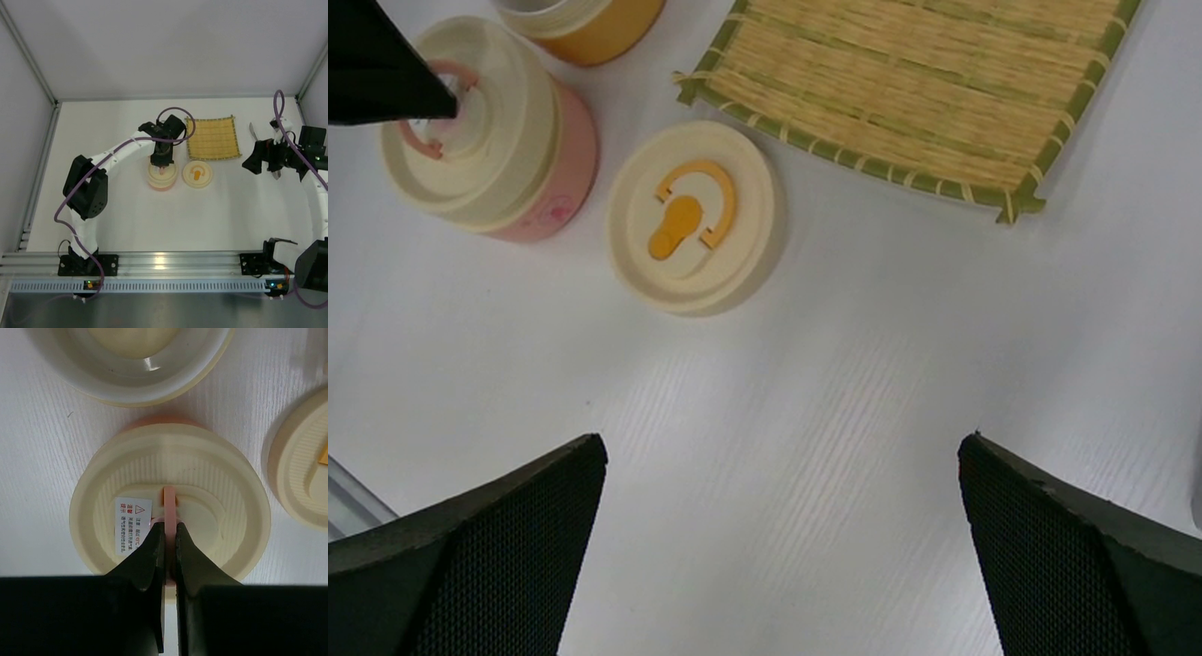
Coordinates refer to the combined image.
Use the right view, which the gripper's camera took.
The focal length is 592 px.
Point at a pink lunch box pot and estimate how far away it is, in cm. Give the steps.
Location: (537, 189)
Opposite edges: (460, 227), (528, 43)
Size in pixels = √((528 - 460)² + (227 - 43)²) = 196 px
Real size ≈ 11.7 cm
Depth = focal length × real size / size in pixels = 592 × 11.7 / 196 = 35.3 cm
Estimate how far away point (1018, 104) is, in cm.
29.6
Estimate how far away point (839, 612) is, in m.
0.322
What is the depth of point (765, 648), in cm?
33.5
